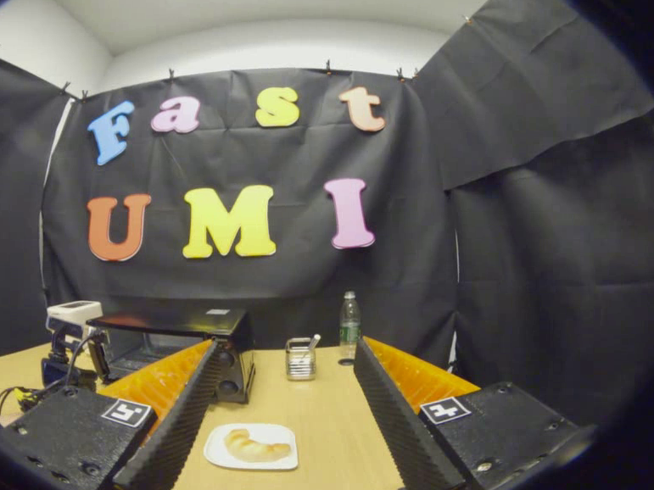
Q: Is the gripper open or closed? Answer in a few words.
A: It is open.
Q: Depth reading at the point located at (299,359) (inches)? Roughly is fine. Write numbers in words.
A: Twenty-five inches
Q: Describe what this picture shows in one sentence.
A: A gripper with black and orange fingers faces a wooden table holding a curved bread-like item on a white plate, a black oven, a small container and a clear bottle, with colorful letters spelling "Fast UMI" on a black cloth behind.
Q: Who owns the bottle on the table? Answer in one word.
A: Unknown
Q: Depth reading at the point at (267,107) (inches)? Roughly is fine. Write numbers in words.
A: Forty-three inches
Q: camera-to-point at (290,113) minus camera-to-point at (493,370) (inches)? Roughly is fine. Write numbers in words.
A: Fifteen inches
